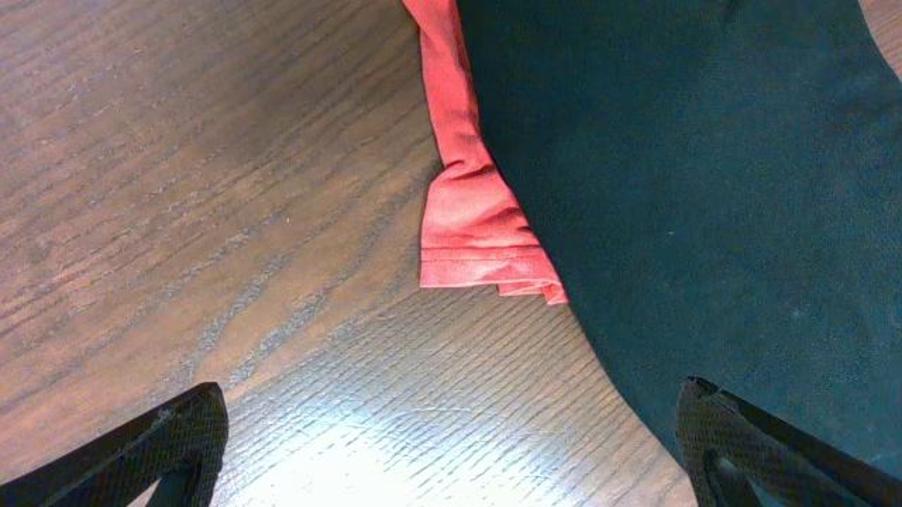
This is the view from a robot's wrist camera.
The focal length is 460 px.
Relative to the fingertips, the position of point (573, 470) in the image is lower.
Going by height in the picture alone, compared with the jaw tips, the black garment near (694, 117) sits higher.
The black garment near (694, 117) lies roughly 22.2 cm from the fingertips.
